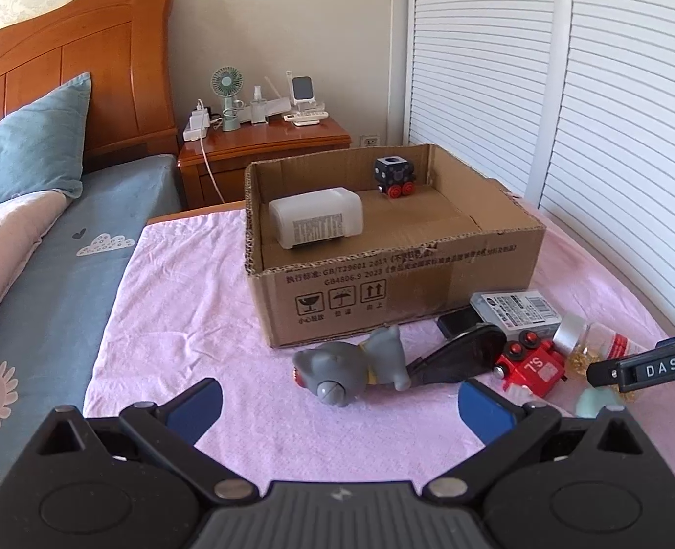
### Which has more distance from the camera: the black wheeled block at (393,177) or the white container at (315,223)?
the black wheeled block

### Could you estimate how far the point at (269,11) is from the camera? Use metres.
0.996 m

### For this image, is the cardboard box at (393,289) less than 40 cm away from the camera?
yes

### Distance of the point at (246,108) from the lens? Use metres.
1.070 m

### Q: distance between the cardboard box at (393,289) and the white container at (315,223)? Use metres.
0.112 m

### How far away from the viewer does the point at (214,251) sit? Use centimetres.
39.9 cm

